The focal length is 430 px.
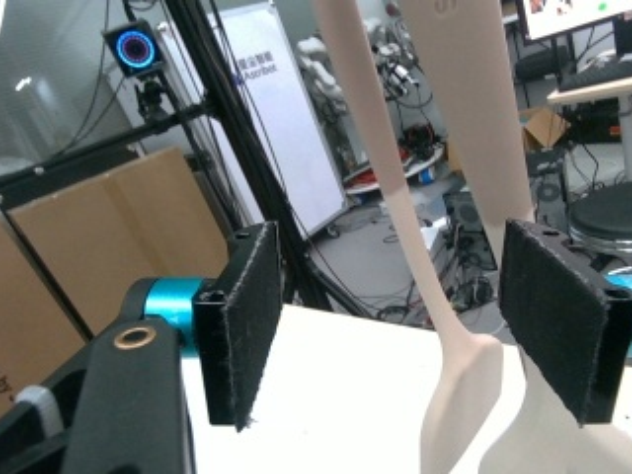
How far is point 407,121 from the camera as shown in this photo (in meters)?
3.371

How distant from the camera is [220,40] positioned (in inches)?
55.96

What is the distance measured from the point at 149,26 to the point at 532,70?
2228 mm

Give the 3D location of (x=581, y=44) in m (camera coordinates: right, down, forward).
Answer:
(1.423, -1.033, 2.180)

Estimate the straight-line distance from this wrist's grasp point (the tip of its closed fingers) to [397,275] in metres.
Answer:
1.910

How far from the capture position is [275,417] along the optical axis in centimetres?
50.4

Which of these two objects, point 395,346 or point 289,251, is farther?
point 289,251

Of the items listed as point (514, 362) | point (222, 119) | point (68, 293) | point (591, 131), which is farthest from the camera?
point (591, 131)

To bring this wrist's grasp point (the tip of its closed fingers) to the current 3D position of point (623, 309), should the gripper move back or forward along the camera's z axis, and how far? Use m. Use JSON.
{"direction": "back", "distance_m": 0.048}

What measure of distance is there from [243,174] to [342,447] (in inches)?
49.85

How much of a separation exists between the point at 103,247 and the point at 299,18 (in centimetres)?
228.7

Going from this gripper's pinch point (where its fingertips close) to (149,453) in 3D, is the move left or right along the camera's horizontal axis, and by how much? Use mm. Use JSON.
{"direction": "left", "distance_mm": 36}

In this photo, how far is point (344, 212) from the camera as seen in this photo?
9.336 ft

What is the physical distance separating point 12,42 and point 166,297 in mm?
2886

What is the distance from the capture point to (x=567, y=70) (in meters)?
2.353

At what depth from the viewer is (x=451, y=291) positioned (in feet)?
5.371

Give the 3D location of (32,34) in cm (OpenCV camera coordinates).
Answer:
(-148.8, -106.8, 236.4)

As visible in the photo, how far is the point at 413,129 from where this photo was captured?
3.243 metres

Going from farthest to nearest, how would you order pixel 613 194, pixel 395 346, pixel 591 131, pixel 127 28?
pixel 591 131 → pixel 127 28 → pixel 613 194 → pixel 395 346

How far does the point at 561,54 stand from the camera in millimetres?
2358

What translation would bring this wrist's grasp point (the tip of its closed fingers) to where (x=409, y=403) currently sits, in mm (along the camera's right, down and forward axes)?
(80, 167, 328)

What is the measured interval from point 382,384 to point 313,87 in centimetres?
248.2

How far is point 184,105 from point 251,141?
24.0 centimetres

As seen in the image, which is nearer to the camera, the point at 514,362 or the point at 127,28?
the point at 514,362

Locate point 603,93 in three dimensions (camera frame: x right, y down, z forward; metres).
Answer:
(0.840, -0.419, 1.186)

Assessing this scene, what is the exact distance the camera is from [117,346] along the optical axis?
66mm

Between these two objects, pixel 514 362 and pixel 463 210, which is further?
pixel 463 210
